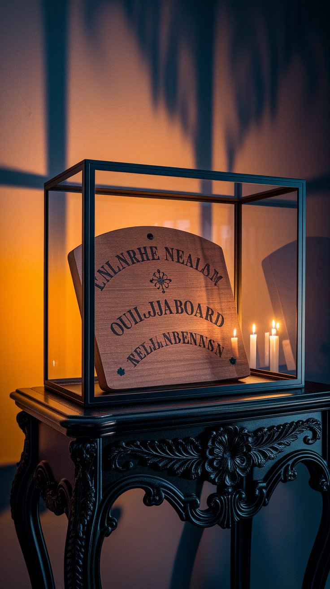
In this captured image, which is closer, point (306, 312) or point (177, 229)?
point (177, 229)

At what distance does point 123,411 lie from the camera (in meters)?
1.06

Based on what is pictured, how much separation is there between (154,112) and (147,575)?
128 centimetres

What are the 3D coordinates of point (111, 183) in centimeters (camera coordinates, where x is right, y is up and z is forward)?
(-10, 21, 115)

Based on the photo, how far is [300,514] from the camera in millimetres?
1889

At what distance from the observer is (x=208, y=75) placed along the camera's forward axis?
1741 millimetres

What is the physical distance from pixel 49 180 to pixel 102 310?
43cm

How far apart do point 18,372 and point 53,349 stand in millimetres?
214

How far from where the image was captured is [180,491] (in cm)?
113

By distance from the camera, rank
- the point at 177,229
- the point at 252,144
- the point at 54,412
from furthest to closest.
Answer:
1. the point at 252,144
2. the point at 177,229
3. the point at 54,412

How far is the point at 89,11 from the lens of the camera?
60.8 inches

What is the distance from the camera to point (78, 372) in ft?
3.76

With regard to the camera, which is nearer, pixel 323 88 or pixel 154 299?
pixel 154 299

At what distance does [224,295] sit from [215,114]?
67 centimetres

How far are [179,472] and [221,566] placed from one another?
83cm

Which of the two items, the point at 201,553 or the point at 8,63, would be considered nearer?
the point at 8,63

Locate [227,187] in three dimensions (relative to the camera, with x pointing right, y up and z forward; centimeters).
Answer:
(14, 23, 130)

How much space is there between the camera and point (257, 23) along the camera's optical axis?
1.82 meters

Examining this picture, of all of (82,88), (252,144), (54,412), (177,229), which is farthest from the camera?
(252,144)

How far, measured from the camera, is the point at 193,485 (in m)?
1.14

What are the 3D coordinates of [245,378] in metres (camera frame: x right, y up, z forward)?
(0.18, -0.19, 1.32)

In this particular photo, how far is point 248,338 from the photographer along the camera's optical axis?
1.35m

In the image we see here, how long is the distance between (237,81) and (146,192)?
755 mm
